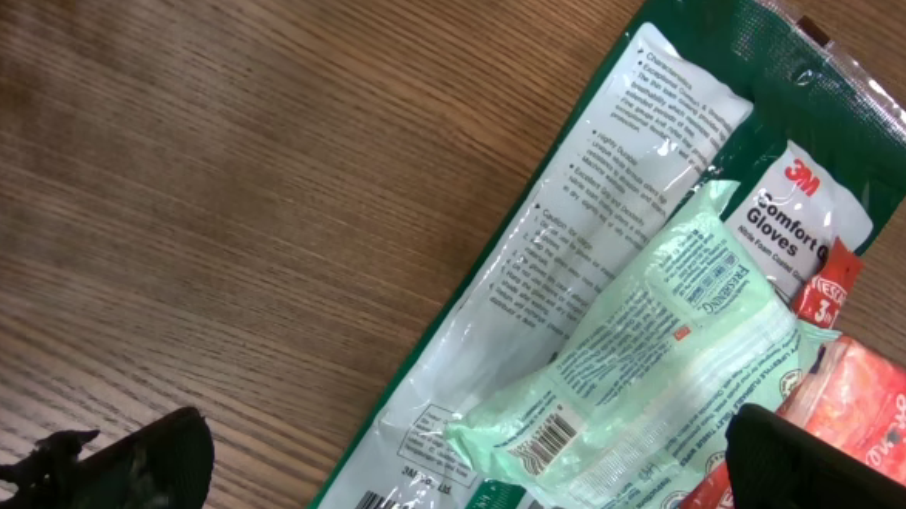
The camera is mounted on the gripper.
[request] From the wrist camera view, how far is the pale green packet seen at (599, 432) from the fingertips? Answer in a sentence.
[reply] Right now, the pale green packet seen at (599, 432) is 3.3 inches from the gripper tips.
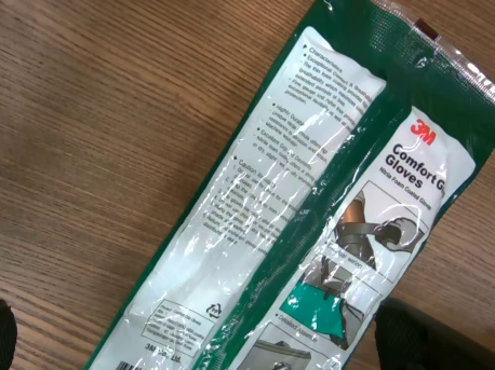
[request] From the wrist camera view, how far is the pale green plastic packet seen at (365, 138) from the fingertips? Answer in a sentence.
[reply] Right now, the pale green plastic packet seen at (365, 138) is 5.7 inches from the gripper tips.
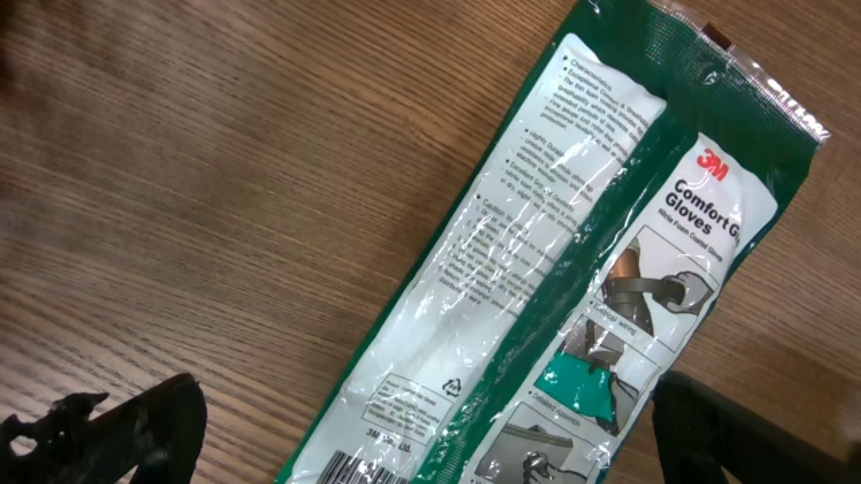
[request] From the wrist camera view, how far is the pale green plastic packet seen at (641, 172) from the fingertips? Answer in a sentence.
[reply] Right now, the pale green plastic packet seen at (641, 172) is 5.7 inches from the gripper tips.
